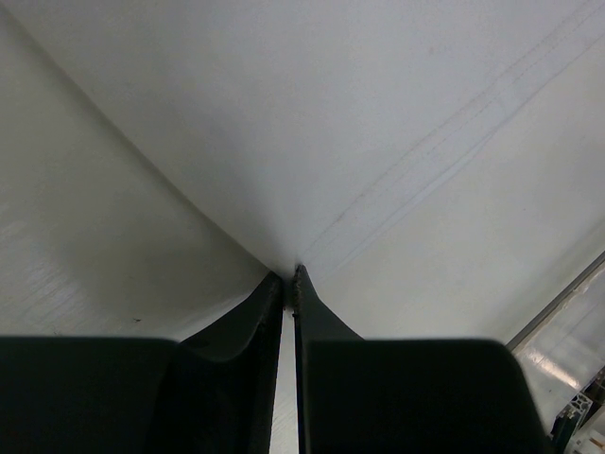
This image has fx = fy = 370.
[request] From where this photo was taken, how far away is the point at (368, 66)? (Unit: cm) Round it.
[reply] 12 cm.
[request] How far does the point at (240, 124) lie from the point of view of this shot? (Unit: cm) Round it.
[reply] 11 cm.
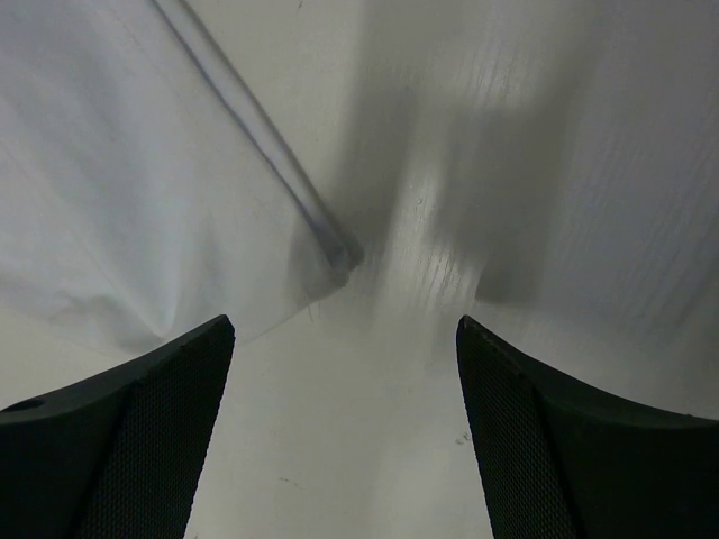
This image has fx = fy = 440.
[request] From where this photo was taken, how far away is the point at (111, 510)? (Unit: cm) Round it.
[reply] 8 cm.
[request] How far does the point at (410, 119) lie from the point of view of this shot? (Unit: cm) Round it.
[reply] 14 cm.
